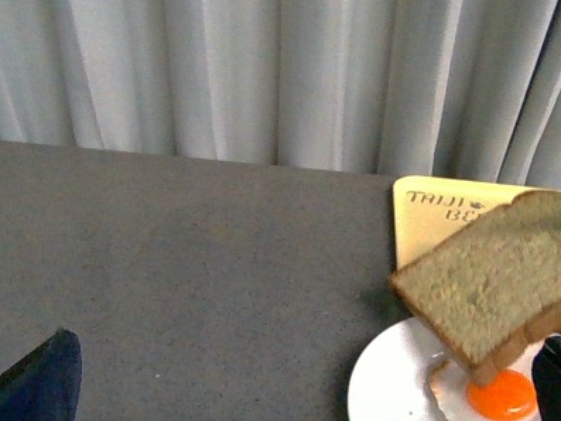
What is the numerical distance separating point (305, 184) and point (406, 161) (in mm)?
124

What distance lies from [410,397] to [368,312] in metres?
0.10

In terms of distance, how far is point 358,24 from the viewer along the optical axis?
25.03 inches

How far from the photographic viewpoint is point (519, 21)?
58.9 centimetres

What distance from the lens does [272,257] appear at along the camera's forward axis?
0.55 m

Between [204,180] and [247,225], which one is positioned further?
[204,180]

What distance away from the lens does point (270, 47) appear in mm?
660

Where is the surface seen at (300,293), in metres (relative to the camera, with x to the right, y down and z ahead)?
(0.017, 0.073, 0.497)

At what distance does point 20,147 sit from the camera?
75.7cm

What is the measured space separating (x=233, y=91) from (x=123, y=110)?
144mm

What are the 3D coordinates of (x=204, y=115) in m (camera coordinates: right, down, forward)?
(-0.092, -0.114, 0.678)

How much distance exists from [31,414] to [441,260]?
0.36m

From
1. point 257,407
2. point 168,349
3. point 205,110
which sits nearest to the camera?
point 257,407

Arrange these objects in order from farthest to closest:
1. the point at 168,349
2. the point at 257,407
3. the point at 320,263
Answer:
the point at 320,263 > the point at 168,349 > the point at 257,407

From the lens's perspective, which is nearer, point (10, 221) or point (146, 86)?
point (10, 221)

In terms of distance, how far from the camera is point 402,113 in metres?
0.66

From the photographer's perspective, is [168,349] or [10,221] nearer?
[168,349]

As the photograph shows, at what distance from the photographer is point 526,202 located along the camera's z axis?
0.42m

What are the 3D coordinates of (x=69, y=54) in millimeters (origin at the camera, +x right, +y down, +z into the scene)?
(-245, -181, 648)

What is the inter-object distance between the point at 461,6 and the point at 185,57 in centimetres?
29.7

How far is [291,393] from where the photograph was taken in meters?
0.40

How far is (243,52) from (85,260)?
11.95 inches

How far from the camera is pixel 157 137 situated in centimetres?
73.0
